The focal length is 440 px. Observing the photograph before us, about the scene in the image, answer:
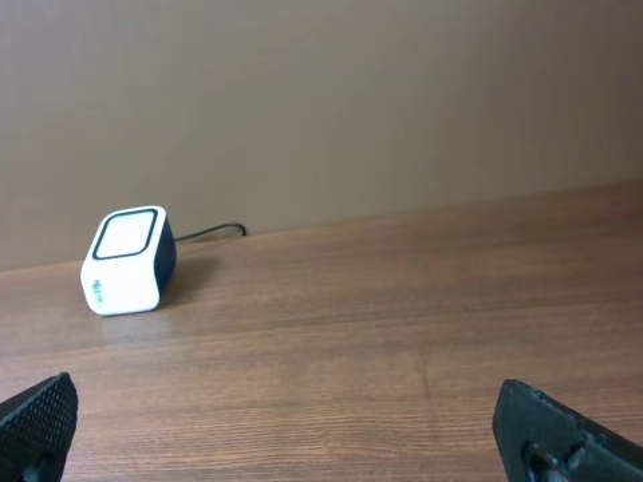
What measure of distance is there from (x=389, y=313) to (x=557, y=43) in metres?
0.395

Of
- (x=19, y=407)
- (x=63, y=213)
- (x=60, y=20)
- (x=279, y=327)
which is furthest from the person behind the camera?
(x=63, y=213)

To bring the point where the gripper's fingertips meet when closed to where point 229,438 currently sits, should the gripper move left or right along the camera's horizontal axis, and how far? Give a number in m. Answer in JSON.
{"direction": "left", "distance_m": 0.060}

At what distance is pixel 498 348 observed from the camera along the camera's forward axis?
1.199 ft

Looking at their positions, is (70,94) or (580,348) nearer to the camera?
(580,348)

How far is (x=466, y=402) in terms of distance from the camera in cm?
32.0

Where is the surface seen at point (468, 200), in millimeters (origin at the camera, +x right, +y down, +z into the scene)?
(205, -58, 630)

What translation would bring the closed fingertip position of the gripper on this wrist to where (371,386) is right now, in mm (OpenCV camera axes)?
(47, 80, 251)

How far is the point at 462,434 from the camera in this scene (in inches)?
11.67

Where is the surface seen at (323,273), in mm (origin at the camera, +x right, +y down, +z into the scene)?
(1, 38, 511)

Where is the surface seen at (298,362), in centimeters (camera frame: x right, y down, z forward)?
(-2.1, 10.6, 38.0)

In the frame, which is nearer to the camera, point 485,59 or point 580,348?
point 580,348

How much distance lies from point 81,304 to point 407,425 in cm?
42.7

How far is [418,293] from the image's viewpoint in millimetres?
449

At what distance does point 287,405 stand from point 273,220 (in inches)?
13.46

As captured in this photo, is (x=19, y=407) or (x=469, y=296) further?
(x=469, y=296)

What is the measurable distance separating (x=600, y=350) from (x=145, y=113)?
22.05 inches

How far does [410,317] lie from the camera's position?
41.7cm

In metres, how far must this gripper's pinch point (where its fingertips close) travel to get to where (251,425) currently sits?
0.257

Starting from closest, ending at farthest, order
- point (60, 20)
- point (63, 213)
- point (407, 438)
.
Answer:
point (407, 438) → point (60, 20) → point (63, 213)

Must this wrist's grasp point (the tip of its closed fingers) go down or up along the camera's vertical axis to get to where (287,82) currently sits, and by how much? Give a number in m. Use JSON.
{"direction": "up", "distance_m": 0.237}

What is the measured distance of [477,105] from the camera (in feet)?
1.876

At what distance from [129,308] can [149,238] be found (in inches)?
3.30

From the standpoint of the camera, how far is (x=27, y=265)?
0.665 m

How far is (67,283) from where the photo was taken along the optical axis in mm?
587

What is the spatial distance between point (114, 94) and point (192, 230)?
216 mm

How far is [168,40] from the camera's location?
1.724ft
